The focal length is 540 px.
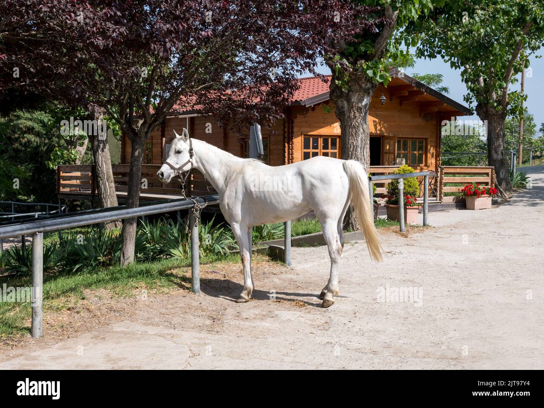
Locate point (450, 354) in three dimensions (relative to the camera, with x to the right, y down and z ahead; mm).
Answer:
(1489, 1251, 4508)

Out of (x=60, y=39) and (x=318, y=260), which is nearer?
(x=60, y=39)

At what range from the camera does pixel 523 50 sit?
63.4ft

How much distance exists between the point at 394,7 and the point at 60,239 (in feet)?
25.5

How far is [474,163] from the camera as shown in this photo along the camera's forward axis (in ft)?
99.2

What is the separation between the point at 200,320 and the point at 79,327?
1.18 meters

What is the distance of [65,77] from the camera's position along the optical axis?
297 inches

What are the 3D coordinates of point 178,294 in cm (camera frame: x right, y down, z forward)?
(-111, 107, 644)

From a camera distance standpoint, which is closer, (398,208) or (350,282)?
(350,282)

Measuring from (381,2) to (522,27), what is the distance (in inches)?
413

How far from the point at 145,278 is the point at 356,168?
295 centimetres

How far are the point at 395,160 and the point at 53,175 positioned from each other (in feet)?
72.4

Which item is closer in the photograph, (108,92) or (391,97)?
(108,92)

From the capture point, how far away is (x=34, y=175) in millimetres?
33473

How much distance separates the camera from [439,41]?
19.2 m

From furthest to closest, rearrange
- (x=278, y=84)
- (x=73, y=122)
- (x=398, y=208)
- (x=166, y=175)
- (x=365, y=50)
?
(x=73, y=122)
(x=398, y=208)
(x=365, y=50)
(x=278, y=84)
(x=166, y=175)

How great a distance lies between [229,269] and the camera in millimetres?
7837

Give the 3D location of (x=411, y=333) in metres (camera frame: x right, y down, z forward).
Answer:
(1.32, 1.23, 5.13)

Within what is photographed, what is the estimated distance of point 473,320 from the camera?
5.54 metres

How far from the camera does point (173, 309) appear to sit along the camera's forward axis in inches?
232

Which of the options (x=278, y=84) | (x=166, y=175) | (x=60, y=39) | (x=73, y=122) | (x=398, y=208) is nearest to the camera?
(x=166, y=175)

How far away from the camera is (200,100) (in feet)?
29.9

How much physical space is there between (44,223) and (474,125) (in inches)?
1347
